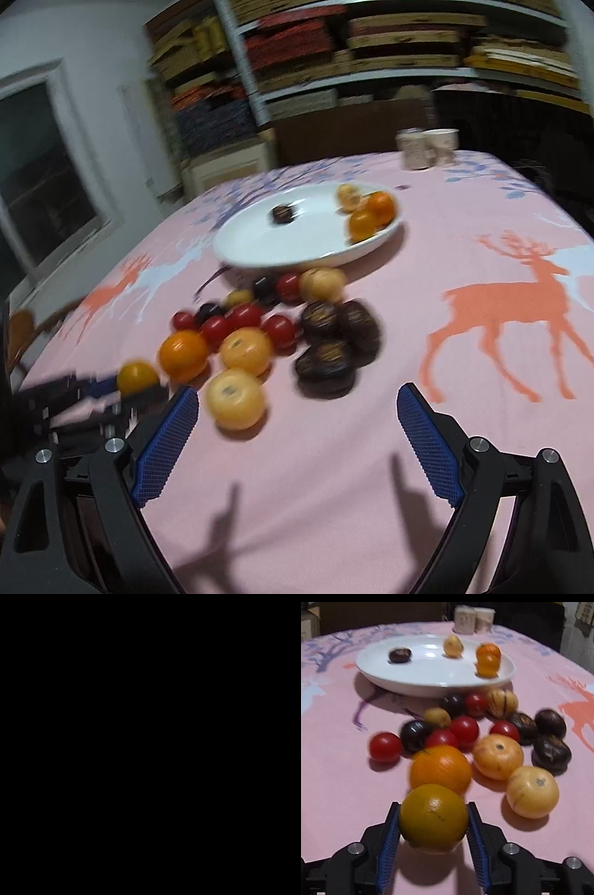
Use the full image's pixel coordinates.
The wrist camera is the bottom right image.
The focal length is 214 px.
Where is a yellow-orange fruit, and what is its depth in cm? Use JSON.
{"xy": [433, 818], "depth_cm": 9.5}
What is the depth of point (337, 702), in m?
0.270
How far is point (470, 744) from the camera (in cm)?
19.8
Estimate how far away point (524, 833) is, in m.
0.144
